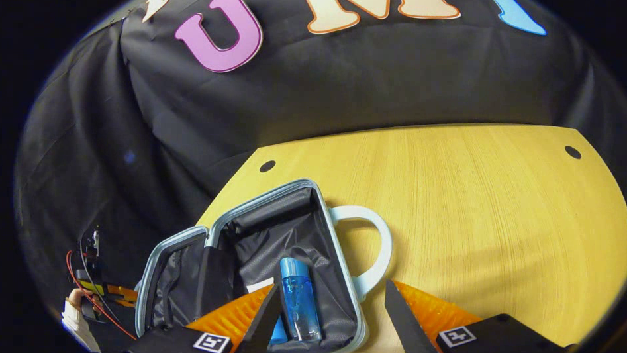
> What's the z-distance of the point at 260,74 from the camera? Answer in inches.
Approximately 21.3 inches.
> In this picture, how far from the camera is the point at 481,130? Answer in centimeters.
Approximately 44.1 centimeters.
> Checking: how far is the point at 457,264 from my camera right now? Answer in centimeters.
Approximately 22.8 centimeters.
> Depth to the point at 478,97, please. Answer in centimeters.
Approximately 40.0 centimeters.
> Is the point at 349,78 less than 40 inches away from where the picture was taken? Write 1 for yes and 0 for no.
1
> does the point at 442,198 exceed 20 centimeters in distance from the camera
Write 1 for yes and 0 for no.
1
